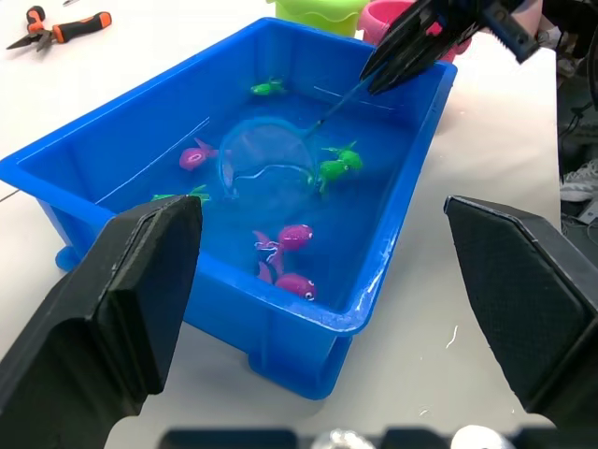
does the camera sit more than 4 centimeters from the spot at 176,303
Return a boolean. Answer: true
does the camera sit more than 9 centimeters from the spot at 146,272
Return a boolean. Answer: false
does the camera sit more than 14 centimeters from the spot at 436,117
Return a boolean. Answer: true
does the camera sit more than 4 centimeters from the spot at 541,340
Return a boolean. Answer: true
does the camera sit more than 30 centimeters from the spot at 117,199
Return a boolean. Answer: false
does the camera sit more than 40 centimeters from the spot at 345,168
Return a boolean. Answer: false
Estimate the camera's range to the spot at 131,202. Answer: about 24.8 centimeters
